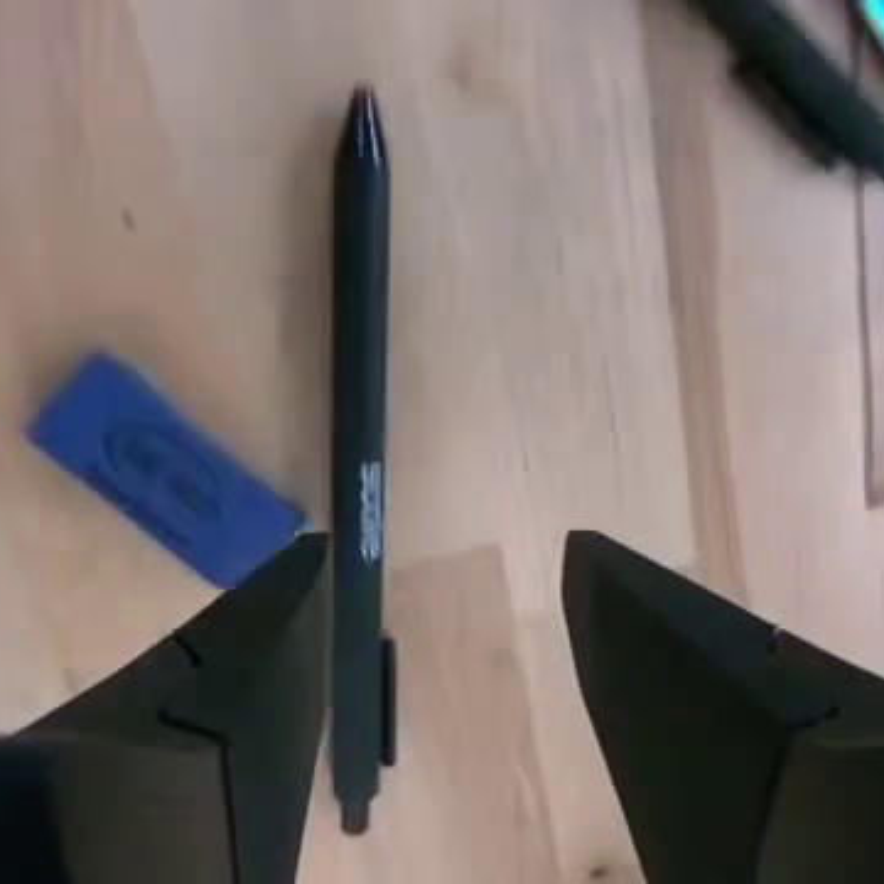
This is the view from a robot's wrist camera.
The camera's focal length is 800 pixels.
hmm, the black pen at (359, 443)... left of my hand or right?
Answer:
left
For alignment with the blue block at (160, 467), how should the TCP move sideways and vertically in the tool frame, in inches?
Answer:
2.0 inches to the left and 0.1 inches up
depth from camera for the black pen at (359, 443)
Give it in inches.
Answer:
about 5.8 inches
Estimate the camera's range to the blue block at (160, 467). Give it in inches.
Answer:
about 5.6 inches
